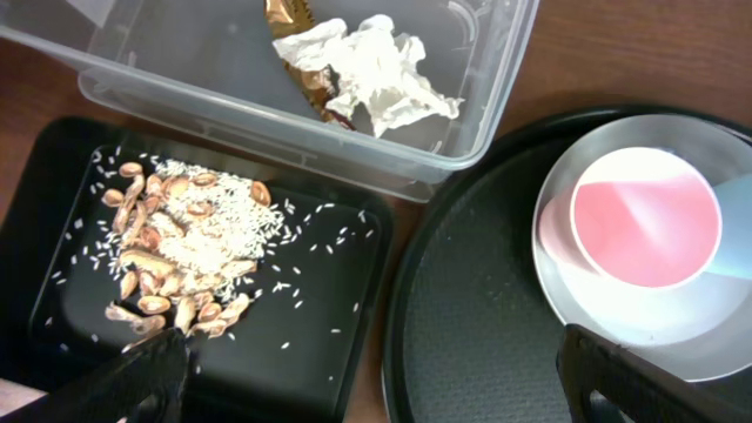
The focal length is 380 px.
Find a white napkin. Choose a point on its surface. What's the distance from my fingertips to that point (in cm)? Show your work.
Where the fingertips would meet: at (373, 347), depth ≈ 9.5 cm
White napkin: at (371, 58), depth ≈ 26.9 cm
Forward = object depth - fingertip depth = 26.9 - 9.5 = 17.4 cm
Right of the fingertips ≈ -0.3 cm
Down from the fingertips ≈ -14.3 cm
Straight-line distance = √(forward² + right² + down²) = √(17.4² + (-0.3)² + (-14.3)²) = 22.5 cm
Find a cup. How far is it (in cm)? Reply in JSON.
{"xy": [630, 227], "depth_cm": 25.0}
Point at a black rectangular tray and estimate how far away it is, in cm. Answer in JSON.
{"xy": [262, 382], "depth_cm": 28.0}
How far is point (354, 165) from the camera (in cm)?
29.6
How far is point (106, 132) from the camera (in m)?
0.305
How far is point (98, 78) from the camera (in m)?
0.265
